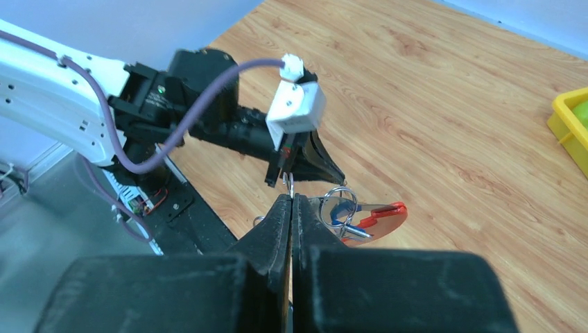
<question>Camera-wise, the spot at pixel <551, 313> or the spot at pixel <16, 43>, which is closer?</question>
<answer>The spot at pixel <16, 43>.</answer>
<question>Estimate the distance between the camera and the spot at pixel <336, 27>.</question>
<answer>28.9 inches.</answer>
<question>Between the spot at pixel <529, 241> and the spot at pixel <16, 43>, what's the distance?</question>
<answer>27.6 inches.</answer>
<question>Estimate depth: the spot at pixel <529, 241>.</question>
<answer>17.7 inches.</answer>
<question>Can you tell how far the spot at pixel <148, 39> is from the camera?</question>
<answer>29.1 inches.</answer>
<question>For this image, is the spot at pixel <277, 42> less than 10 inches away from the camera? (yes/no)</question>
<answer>No.</answer>
